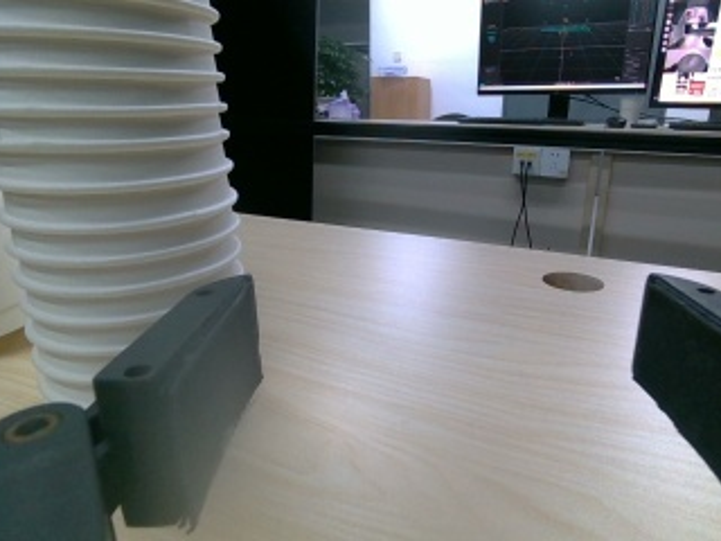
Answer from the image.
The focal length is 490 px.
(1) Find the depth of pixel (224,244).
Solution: 209mm
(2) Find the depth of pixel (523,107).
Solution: 1996mm
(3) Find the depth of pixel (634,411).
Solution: 224mm
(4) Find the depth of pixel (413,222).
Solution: 1757mm
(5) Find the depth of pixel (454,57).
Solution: 4250mm
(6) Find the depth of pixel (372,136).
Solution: 1686mm
